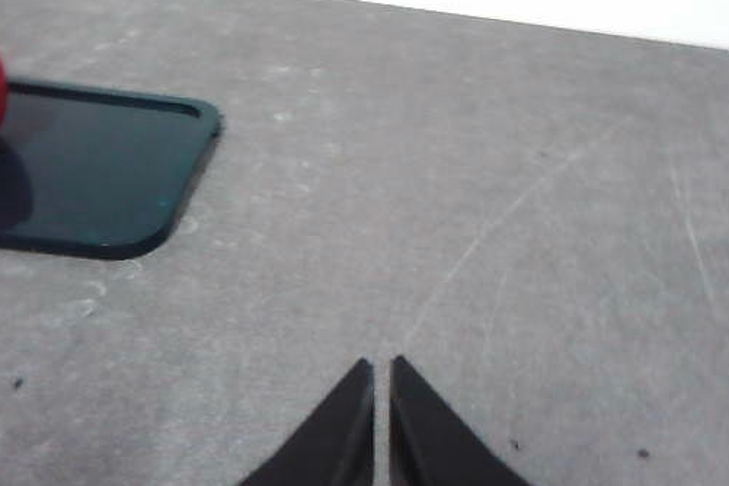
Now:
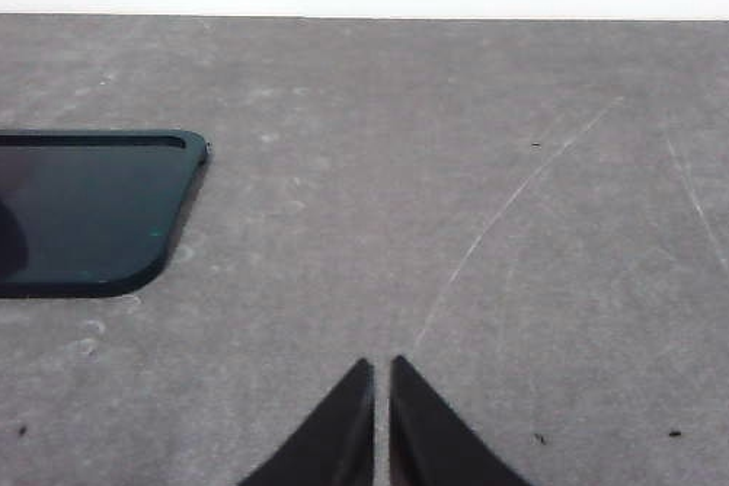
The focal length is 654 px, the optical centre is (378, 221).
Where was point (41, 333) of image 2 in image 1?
[43, 288]
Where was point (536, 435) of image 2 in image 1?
[511, 441]
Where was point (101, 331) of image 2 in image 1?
[101, 293]
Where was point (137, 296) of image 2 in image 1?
[139, 262]
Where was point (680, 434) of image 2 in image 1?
[648, 454]
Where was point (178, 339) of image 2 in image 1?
[176, 309]
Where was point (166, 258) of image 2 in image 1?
[171, 228]
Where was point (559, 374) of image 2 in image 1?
[539, 386]
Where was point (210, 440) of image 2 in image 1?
[198, 411]
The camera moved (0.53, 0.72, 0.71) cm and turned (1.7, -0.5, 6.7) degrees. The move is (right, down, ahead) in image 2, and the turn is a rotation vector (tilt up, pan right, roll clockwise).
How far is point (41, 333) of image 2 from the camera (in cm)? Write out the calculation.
Match in image 1: (43, 288)
Lens distortion: small
Corrected for the turn = (43, 288) rotated by (-1.7, 0.5, -6.7) degrees = (60, 346)
Disparity in x = 60 − 41 = 19 px
Pixels from centre = 60 − 378 = -318 px
Depth = (focal length × move right − pixels from centre × move ahead) / disparity = (654 × 0.53 − (-318) × 0.71) / 19 = (346.62 − (-225.78)) / 19 = 572.4 / 19 = 30.1 cm
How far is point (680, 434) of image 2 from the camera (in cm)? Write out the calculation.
Match in image 1: (648, 454)
Lens distortion: small
Corrected for the turn = (648, 454) rotated by (-1.7, 0.5, -6.7) degrees = (684, 443)
Disparity in y = 443 − 434 = 9 px, too small to triangulate
Depth by eye ≈ 25.6 cm
